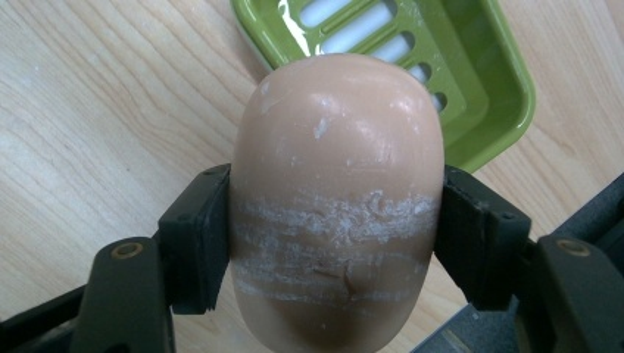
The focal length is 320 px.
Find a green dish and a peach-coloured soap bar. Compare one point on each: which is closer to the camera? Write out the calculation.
Green dish: pixel (454, 31), depth ≈ 14.4 cm
Peach-coloured soap bar: pixel (339, 161), depth ≈ 6.9 cm
Depths: 6.9 < 14.4
Closer to the camera: peach-coloured soap bar
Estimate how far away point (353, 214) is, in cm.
7.1
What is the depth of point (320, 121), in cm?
6.8
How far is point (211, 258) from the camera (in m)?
0.072
